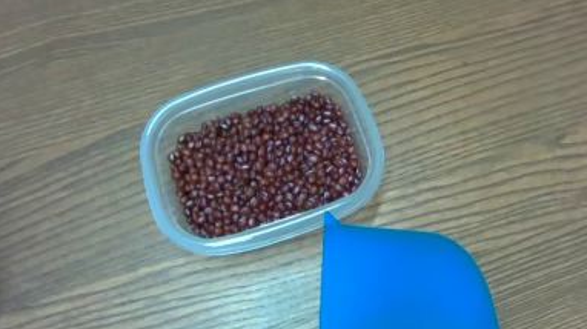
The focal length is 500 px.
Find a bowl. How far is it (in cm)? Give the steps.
Pixel: (265, 88)
Edges: (146, 194), (374, 122)
Span in pixels = sqrt((374 - 146)^2 + (194 - 122)^2) = 239 px
Actual span: about 16.2 cm
Depth = focal length * actual span / span in pixels = 500 * 16.2 / 239 = 33.9 cm
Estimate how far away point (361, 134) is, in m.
0.352
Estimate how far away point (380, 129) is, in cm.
42.7
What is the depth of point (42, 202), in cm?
39.8
